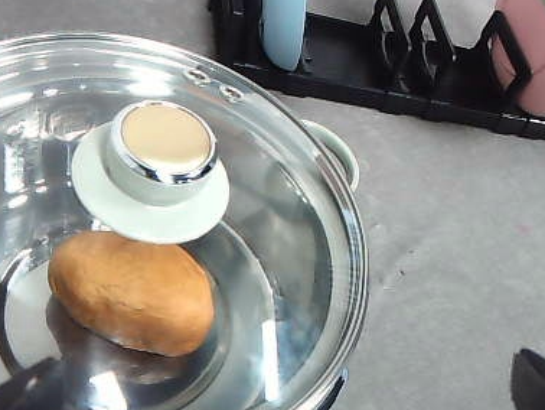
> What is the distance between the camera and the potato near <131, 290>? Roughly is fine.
approximately 344 millimeters
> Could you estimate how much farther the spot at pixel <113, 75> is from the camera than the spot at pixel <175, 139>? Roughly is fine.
approximately 90 millimeters
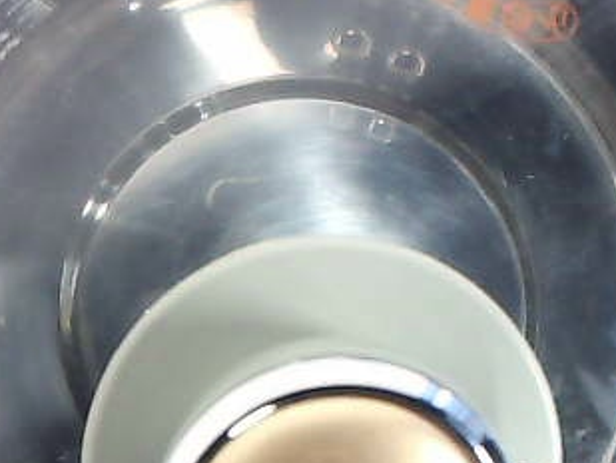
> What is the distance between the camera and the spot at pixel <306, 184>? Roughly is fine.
approximately 263 millimeters
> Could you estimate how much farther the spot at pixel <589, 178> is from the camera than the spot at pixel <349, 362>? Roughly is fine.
approximately 138 millimeters
